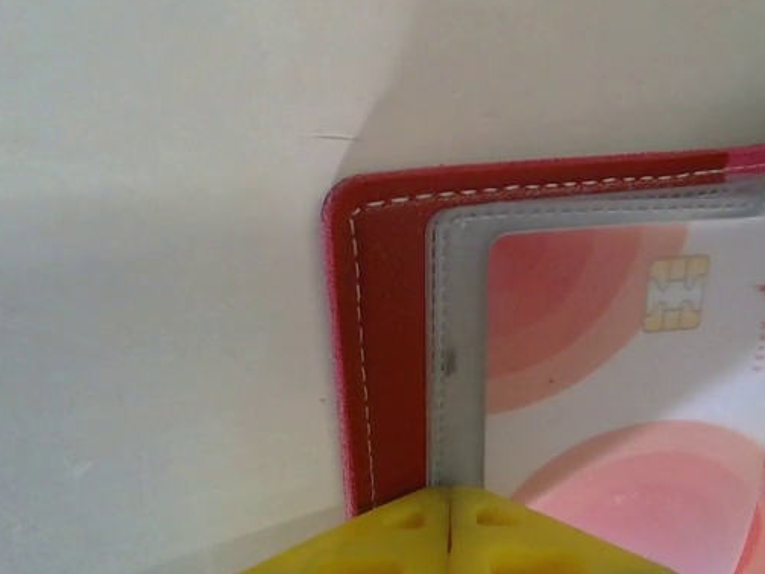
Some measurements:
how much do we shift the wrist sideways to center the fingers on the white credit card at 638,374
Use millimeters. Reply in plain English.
29 millimetres to the right, more or less.
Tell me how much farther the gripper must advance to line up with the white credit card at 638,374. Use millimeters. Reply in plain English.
Close to 10 millimetres.
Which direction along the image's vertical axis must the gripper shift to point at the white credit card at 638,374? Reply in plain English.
Head up to aim at the white credit card at 638,374.
